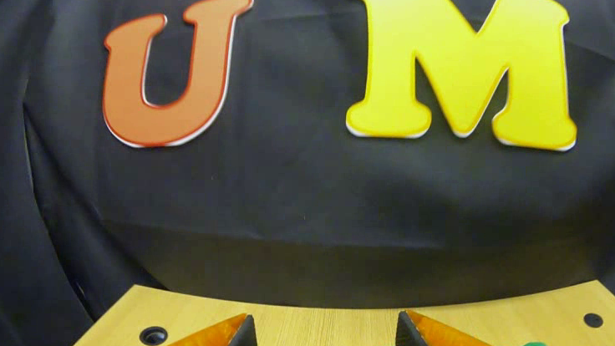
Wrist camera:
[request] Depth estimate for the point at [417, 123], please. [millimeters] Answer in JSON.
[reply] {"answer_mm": 335}
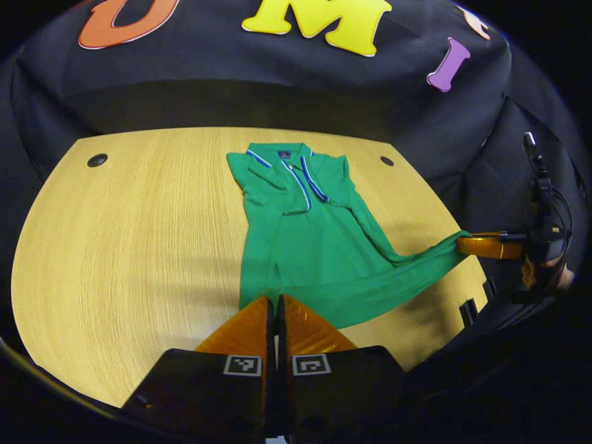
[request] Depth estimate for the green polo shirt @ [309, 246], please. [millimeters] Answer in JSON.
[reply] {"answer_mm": 265}
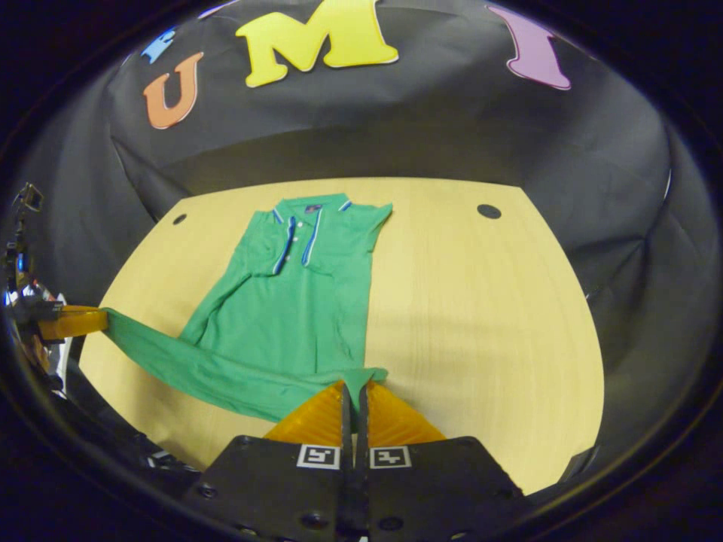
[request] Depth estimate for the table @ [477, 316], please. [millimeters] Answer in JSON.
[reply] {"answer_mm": 296}
